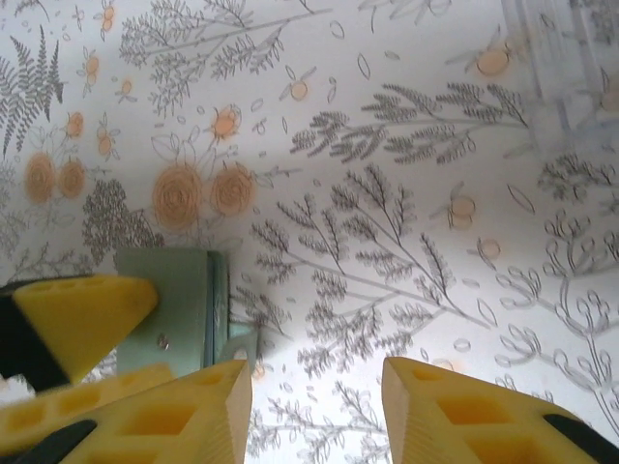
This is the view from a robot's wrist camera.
In this photo, of point (94, 46) and point (505, 254), the one closer to the camera is point (505, 254).
The direct distance between point (94, 46) and point (317, 416) works out to 284 millimeters.
The segment joining point (587, 330) and point (576, 409) has a length of 30 millimeters.
